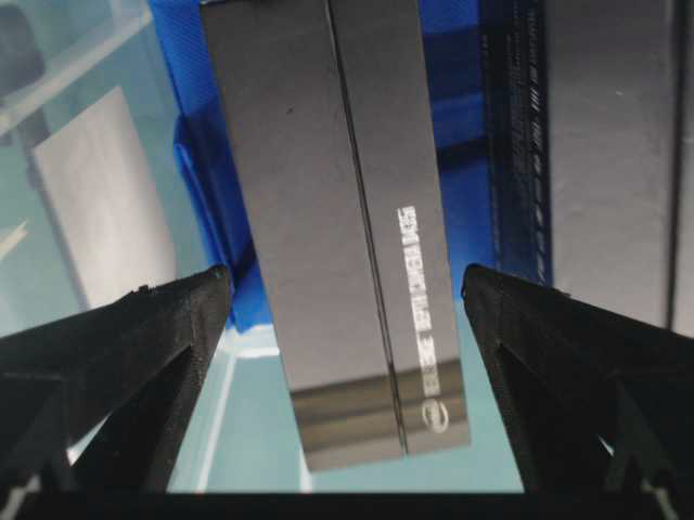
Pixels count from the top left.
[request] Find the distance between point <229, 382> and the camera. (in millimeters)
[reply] 279 mm
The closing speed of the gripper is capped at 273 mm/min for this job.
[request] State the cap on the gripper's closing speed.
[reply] The closing speed is capped at 273 mm/min.
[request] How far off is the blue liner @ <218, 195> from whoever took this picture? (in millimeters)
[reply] 260 mm
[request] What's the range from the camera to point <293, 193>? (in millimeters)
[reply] 177 mm
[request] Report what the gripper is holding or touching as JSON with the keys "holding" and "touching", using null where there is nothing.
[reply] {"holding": null, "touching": null}
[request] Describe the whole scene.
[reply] Two black gripper fingers are open on either side of a long grey box with white print, which lies over bright blue fabric. Another dark grey box with printing on its side is at the right. On the left, a flat white piece can be seen in or behind something that looks like clear plastic.
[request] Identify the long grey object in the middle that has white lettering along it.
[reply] It is a box for an Intel RealSense depth camera.
